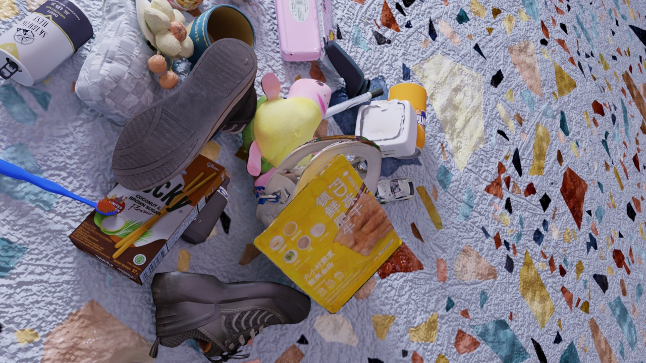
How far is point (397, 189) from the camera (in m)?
0.898
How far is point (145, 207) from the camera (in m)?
0.598
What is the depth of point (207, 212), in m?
0.649
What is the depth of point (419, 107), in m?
0.898
